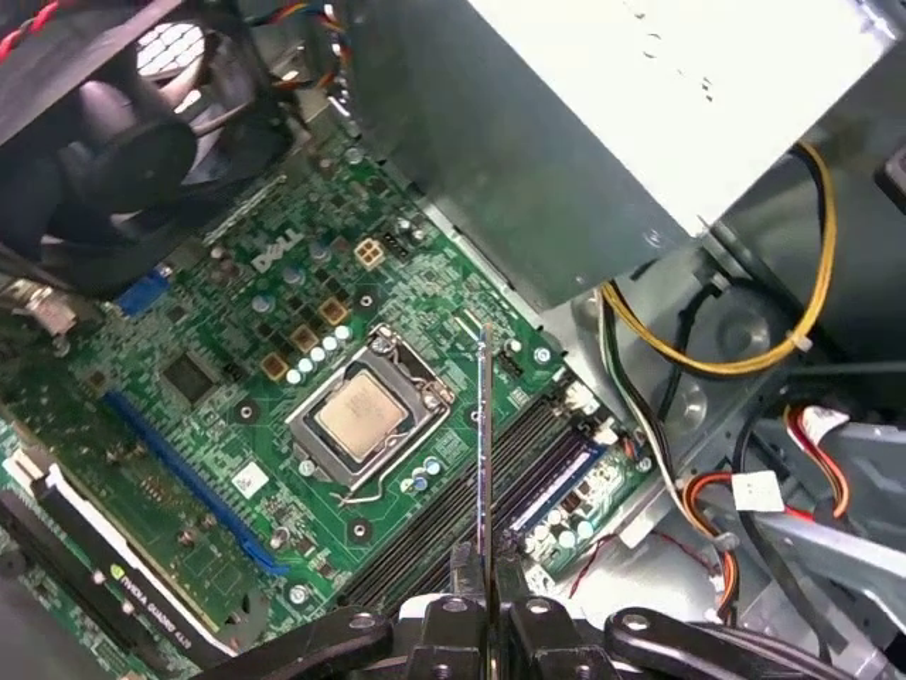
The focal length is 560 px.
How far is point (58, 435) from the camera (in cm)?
19.1
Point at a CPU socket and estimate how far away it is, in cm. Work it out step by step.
Pixel: (375, 410)
Edges: (319, 465), (422, 362)
Apparent size = √((422 − 319)² + (465 − 362)²) = 146 px
Actual size ≈ 6.6 cm
Distance from the camera = focal length × actual size ÷ apparent size = 560 × 6.6 ÷ 146 = 25.3 cm
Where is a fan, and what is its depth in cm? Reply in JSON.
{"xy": [111, 176], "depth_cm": 15.4}
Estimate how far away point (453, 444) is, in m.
0.265
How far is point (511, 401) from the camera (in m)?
0.269
